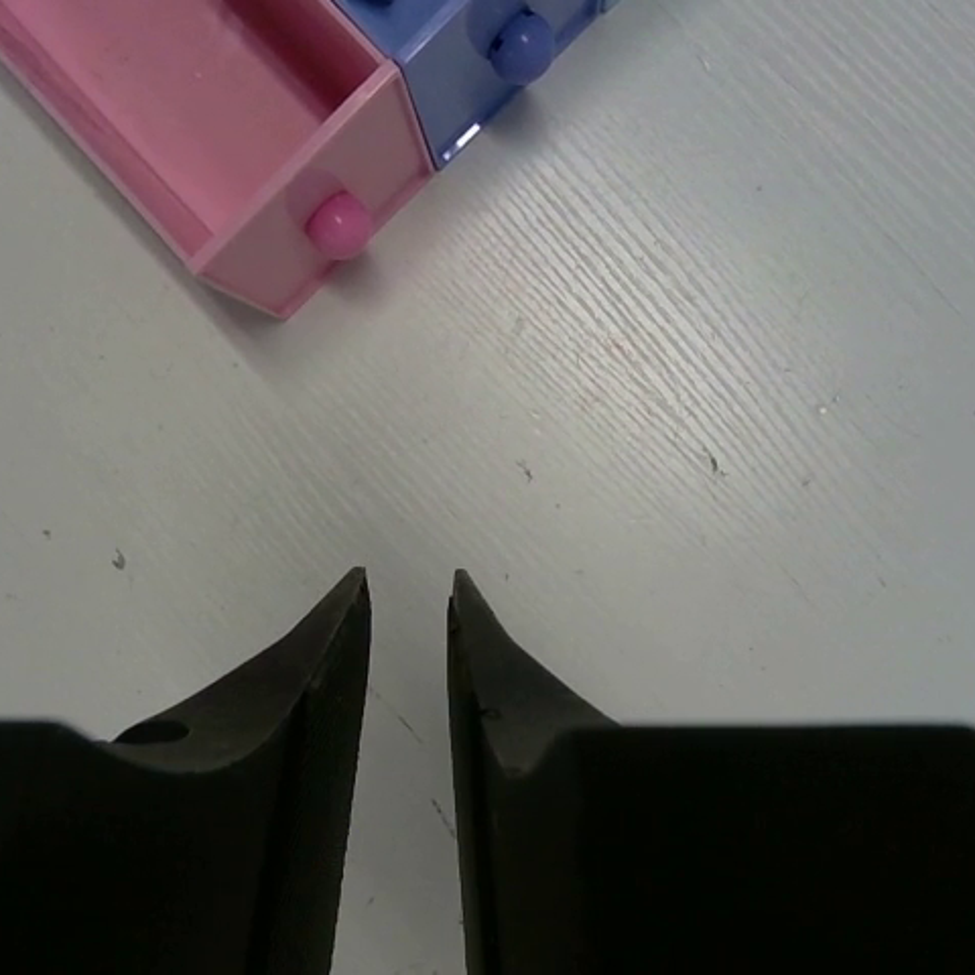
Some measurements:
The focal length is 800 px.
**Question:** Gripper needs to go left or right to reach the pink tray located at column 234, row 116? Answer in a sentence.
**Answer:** For the pink tray, it's left.

